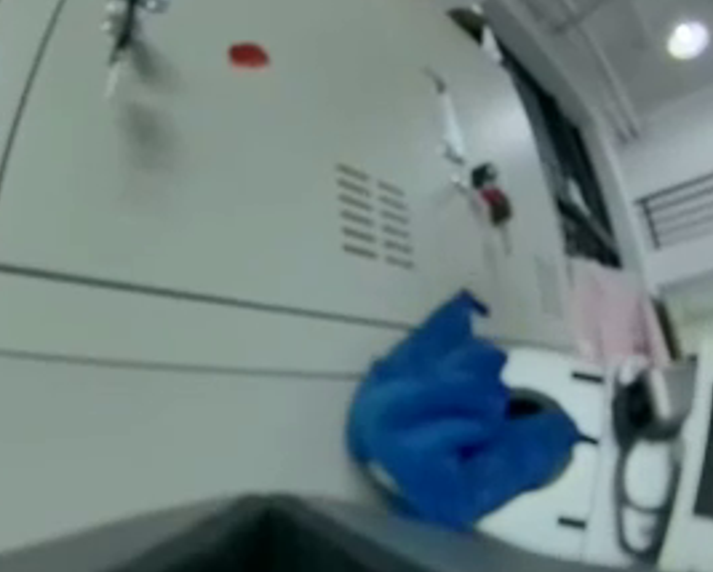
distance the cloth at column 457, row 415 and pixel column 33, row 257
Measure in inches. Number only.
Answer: 7
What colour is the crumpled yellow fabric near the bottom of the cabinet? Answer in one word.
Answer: Blue
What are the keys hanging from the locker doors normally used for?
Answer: They are normally used to lock and unlock the doors.
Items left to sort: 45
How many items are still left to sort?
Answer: There are 45 items left to sort.
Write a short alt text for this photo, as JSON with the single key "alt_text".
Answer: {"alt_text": "A tilted, blurry view of pale metal cabinets with keys in their doors and crumpled fabric nearby."}
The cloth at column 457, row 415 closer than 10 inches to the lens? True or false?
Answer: true
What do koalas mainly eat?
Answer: Koalas mainly eat eucalyptus leaves.
